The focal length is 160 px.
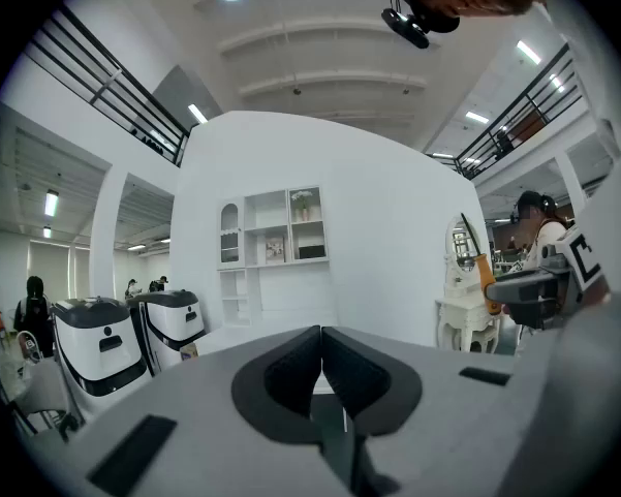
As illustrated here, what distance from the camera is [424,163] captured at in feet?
4.572

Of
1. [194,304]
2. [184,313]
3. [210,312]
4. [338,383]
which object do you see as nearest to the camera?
[338,383]

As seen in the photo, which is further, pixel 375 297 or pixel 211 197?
pixel 211 197

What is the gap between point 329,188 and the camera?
57.96 inches

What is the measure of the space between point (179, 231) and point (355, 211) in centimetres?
210.8

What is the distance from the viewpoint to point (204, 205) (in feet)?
5.370

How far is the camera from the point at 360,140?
59.45 inches

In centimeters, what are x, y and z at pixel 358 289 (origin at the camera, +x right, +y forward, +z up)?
(42.1, 132.3, -36.8)

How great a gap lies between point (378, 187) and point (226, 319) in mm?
1888

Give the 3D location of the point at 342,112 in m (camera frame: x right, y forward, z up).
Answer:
(0.939, 3.849, 4.202)

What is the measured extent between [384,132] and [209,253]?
5781 millimetres

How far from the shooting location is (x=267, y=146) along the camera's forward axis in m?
1.630

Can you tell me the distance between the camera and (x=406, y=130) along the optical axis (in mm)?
3831

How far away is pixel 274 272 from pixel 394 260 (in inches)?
44.11

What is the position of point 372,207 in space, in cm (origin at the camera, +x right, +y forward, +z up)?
(59.0, 140.3, 39.8)

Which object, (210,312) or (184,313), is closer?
(184,313)

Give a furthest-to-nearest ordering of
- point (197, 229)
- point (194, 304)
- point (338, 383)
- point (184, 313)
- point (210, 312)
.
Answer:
point (197, 229)
point (210, 312)
point (194, 304)
point (184, 313)
point (338, 383)

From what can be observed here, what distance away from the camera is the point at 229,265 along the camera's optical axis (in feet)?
4.045

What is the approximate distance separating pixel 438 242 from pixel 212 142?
3092mm

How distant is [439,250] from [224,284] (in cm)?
207.1

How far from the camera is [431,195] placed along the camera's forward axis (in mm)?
1345

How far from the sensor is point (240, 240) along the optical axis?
1.248 metres

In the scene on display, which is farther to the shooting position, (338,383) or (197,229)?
(197,229)
